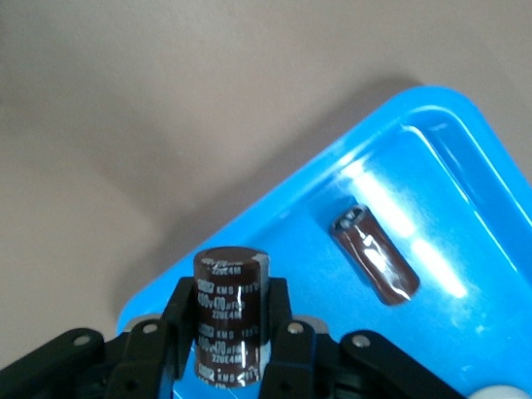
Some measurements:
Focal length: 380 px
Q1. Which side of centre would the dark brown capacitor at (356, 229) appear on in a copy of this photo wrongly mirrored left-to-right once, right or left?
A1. left

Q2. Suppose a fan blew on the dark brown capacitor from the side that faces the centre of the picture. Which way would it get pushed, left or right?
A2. right

